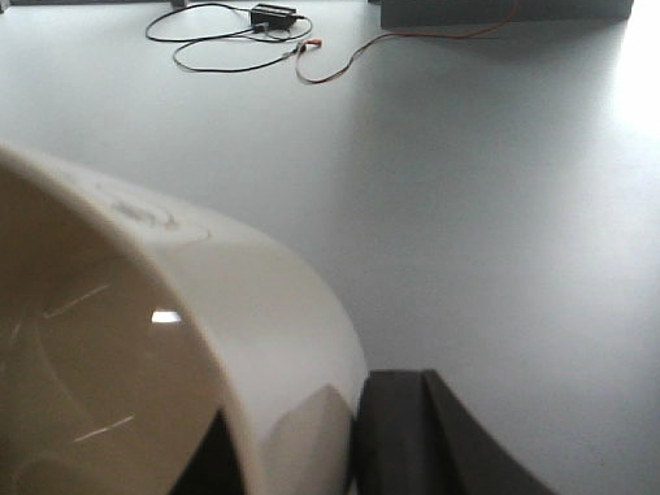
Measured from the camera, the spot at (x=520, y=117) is 192.9 cm away.
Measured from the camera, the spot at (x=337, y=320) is 14.9 cm away.
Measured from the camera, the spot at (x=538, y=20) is 235.2 cm away.
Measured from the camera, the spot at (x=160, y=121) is 211.0 cm away.
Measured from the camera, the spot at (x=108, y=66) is 241.7 cm away.
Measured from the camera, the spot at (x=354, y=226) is 164.7 cm away.
